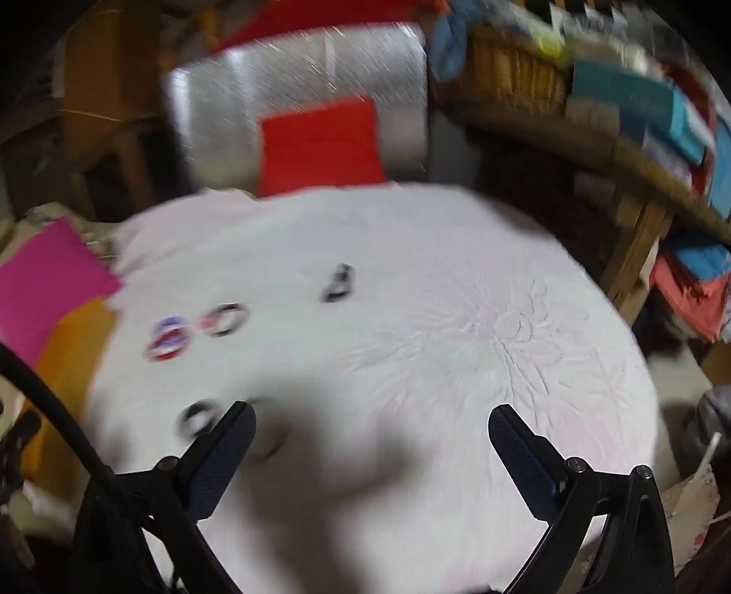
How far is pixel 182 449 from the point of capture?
21.4 centimetres

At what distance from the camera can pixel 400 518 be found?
17.9cm

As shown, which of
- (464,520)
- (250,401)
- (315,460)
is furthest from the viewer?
(250,401)

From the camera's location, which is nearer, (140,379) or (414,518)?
(414,518)

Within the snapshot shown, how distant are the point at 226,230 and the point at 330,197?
0.882 ft

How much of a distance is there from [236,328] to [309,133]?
2.507ft

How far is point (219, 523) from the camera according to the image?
0.171 metres

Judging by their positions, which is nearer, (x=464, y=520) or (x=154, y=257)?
(x=464, y=520)

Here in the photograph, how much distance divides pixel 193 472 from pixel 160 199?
117.9cm

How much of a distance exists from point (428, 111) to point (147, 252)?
40.18 inches

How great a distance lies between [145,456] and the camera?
205 mm

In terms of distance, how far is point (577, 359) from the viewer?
0.868ft

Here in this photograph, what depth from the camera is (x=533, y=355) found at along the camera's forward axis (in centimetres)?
27.5

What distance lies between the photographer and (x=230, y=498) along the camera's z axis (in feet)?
0.607

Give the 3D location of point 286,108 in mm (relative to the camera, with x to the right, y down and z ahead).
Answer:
(-297, -764, 760)

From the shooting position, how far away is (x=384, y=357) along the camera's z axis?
285 millimetres

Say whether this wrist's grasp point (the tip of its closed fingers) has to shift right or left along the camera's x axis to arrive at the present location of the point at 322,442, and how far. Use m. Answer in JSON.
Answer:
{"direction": "left", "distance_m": 0.042}

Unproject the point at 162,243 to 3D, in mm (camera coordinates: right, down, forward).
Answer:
(-536, -204, 563)

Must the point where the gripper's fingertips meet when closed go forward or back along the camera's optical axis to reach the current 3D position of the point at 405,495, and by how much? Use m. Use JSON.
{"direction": "forward", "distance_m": 0.062}

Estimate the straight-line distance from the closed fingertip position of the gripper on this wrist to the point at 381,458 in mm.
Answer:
113

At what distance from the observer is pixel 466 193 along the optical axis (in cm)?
66.5

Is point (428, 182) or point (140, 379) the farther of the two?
point (428, 182)

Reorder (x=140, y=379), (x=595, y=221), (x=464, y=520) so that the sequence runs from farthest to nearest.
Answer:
(x=595, y=221), (x=140, y=379), (x=464, y=520)

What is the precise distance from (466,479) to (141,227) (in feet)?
2.959

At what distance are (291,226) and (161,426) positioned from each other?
17.53 inches

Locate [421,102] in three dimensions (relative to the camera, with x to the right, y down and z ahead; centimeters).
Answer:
(18.7, -78.8, 76.8)

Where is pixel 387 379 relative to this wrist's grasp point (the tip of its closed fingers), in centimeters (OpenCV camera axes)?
(1.6, 1.9, 13.6)
